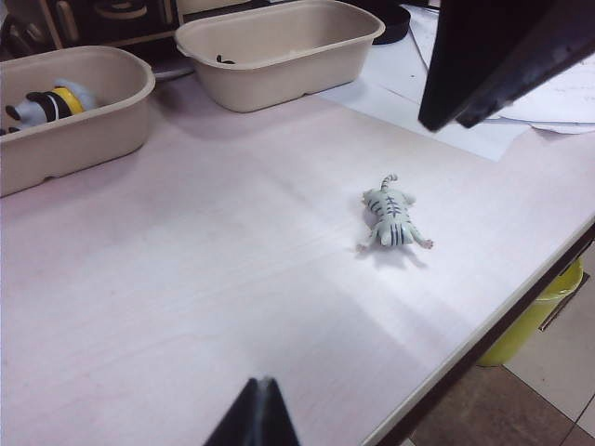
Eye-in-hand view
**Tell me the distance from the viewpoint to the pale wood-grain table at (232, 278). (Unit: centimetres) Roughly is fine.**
Around 24cm.

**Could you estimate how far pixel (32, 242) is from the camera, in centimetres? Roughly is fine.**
Around 25cm.

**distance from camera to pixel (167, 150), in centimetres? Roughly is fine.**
Around 32cm.

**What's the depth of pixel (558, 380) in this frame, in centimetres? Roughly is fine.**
Around 97cm.

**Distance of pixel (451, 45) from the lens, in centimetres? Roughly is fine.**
Around 16cm.

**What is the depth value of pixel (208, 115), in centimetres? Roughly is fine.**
Around 36cm.

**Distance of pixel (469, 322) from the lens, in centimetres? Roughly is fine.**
Around 22cm.

